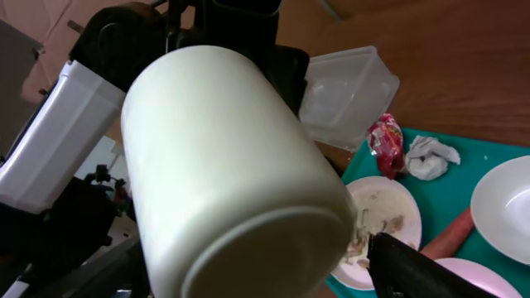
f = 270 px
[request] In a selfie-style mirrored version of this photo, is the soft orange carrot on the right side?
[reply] no
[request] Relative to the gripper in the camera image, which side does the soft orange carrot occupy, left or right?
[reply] right
